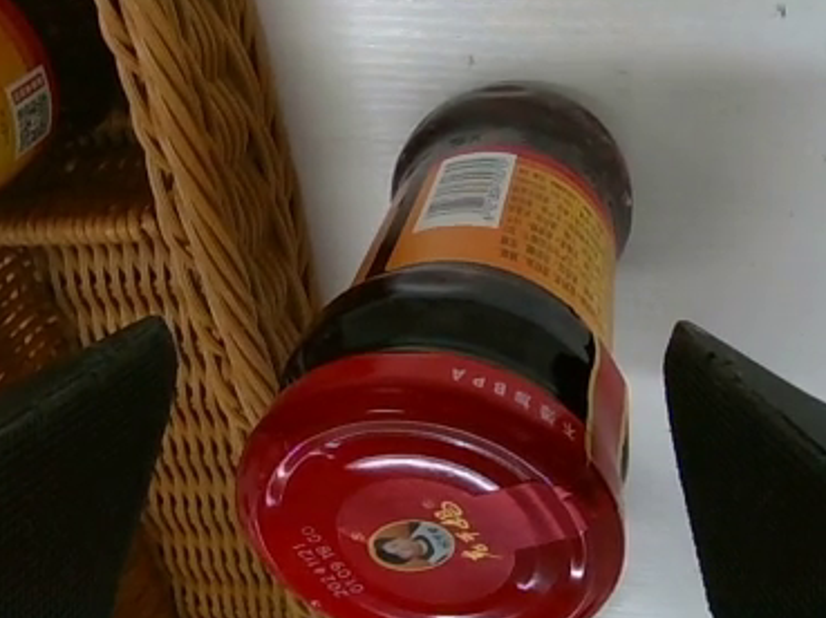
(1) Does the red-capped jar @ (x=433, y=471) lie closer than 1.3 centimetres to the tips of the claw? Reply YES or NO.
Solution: NO
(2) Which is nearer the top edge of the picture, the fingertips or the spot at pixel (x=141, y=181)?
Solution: the spot at pixel (x=141, y=181)
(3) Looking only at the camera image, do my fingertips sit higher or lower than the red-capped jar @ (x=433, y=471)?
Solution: higher
